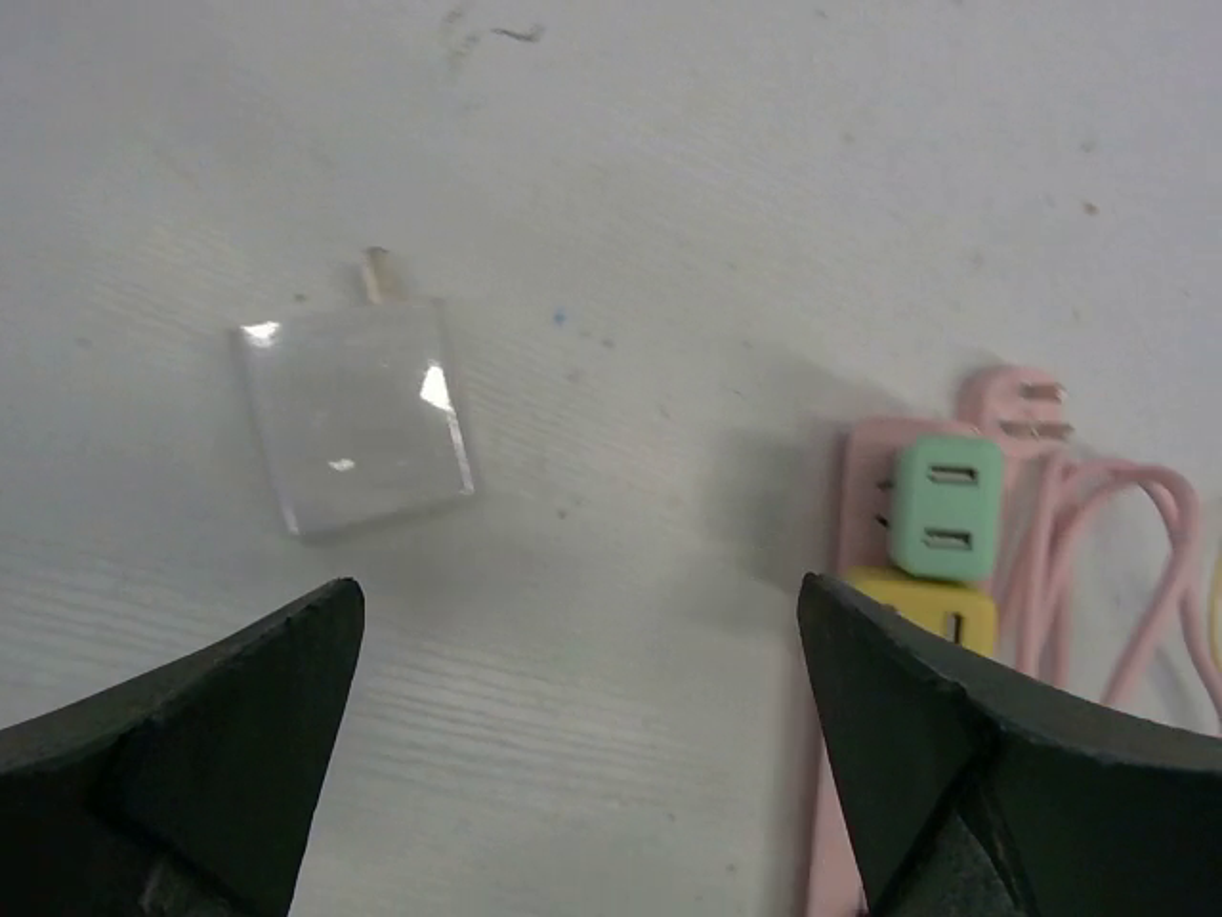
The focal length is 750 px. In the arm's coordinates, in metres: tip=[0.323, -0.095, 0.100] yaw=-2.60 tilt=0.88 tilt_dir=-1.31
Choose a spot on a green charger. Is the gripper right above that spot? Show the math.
Green charger: pixel (948, 476)
Going straight down, the gripper lands at: (501, 540)
Error right in the image ≈ 0.113 m
Error up in the image ≈ 0.021 m
Image right, in the arm's axes = (cos(yaw), sin(yaw)) = (cos(-2.60), sin(-2.60)) = (-0.857, -0.516)
Image up, in the arm's axes = (-sin(yaw), cos(yaw)) = (0.516, -0.857)
Move = error right × image right + error up × image up = 0.113 × (-0.857, -0.516) + 0.021 × (0.516, -0.857) = (-0.086, -0.076) m
Goal = tip + move = (0.323, -0.095) + (-0.086, -0.076) = (0.237, -0.171) m
Length of the move = √((-0.086)² + (-0.076)²) = 0.115 m
Lined up (within 0.02 m)? 0.115 ≥ 0.02, so no
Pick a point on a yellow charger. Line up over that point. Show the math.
Yellow charger: pixel (957, 612)
Going straight down, the gripper lands at: (501, 540)
Error right in the image ≈ 0.117 m
Error up in the image ≈ -0.018 m
Image right, in the arm's axes = (cos(yaw), sin(yaw)) = (cos(-2.60), sin(-2.60)) = (-0.857, -0.516)
Image up, in the arm's axes = (-sin(yaw), cos(yaw)) = (0.516, -0.857)
Move = error right × image right + error up × image up = 0.117 × (-0.857, -0.516) + (-0.018) × (0.516, -0.857) = (-0.110, -0.045) m
Goal = tip + move = (0.323, -0.095) + (-0.110, -0.045) = (0.213, -0.140) m
Length of the move = √((-0.110)² + (-0.045)²) = 0.119 m
Already lined up (within 0.02 m)? 0.119 ≥ 0.02, so no
